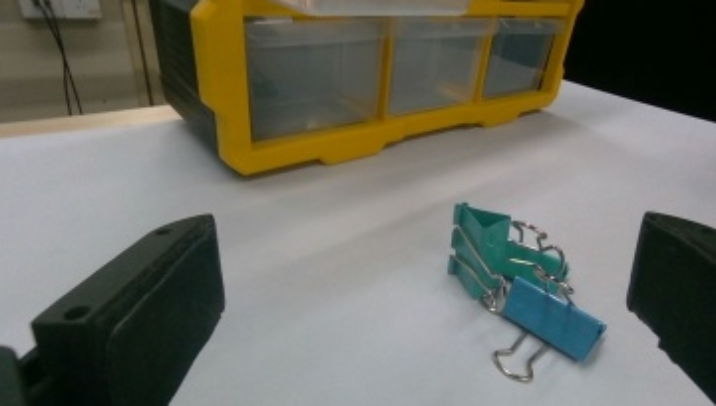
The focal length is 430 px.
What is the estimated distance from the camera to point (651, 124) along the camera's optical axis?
49.3cm

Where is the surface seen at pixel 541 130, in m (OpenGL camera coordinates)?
(0.196, 0.077, -0.449)

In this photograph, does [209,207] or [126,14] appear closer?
[209,207]

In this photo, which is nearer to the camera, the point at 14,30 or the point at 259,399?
the point at 259,399

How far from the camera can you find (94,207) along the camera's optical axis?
269 millimetres

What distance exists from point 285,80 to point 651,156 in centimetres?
35.8

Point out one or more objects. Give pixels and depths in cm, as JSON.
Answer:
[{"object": "clips", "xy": [518, 285], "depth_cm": 20.2}]

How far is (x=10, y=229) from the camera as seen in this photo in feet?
0.81

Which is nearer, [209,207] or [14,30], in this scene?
[209,207]

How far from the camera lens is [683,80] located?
795 mm

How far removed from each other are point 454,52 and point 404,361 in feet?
0.97

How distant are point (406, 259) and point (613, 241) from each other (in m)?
0.14

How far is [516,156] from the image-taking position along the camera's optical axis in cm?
38.5

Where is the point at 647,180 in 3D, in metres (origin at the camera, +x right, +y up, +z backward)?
(0.252, 0.020, -0.360)

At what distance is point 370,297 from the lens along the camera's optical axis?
0.709ft

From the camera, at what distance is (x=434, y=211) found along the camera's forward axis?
0.29 m

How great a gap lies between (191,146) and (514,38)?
0.32 metres

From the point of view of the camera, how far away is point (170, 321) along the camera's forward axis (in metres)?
0.07
